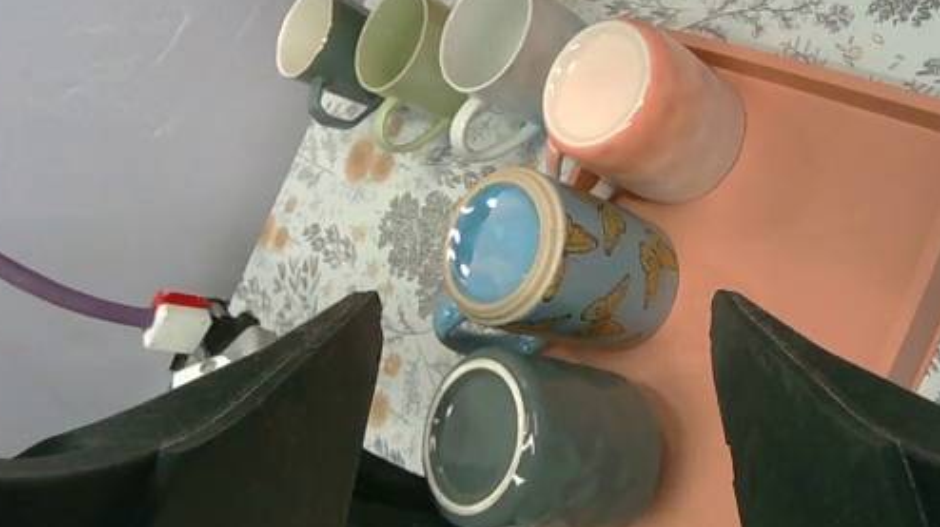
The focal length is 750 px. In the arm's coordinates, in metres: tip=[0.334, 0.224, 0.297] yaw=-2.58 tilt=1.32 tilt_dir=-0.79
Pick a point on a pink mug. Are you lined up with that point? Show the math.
Pink mug: pixel (636, 109)
Going straight down, the gripper lands at: (933, 415)
Error right in the picture ≈ -0.086 m
Error up in the picture ≈ 0.146 m
Picture right, in the arm's axes = (cos(yaw), sin(yaw)) = (cos(-2.58), sin(-2.58)) = (-0.846, -0.533)
Picture up, in the arm's axes = (-sin(yaw), cos(yaw)) = (0.533, -0.846)
Move = error right × picture right + error up × picture up = -0.086 × (-0.846, -0.533) + 0.146 × (0.533, -0.846) = (0.151, -0.078) m
Goal = tip + move = (0.334, 0.224) + (0.151, -0.078) = (0.485, 0.146) m
Distance to move = √(0.151² + (-0.078)²) = 0.170 m
Lined up (within 0.02 m)? 0.170 ≥ 0.02, so no
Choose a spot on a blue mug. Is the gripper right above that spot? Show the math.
Blue mug: pixel (547, 261)
Going straight down, the gripper lands at: (933, 415)
Error right in the picture ≈ -0.130 m
Error up in the picture ≈ 0.071 m
Picture right, in the arm's axes = (cos(yaw), sin(yaw)) = (cos(-2.58), sin(-2.58)) = (-0.846, -0.533)
Picture up, in the arm's axes = (-sin(yaw), cos(yaw)) = (0.533, -0.846)
Move = error right × picture right + error up × picture up = -0.130 × (-0.846, -0.533) + 0.071 × (0.533, -0.846) = (0.148, 0.009) m
Goal = tip + move = (0.334, 0.224) + (0.148, 0.009) = (0.482, 0.233) m
Distance to move = √(0.148² + 0.009²) = 0.148 m
Lined up (within 0.02 m)? 0.148 ≥ 0.02, so no
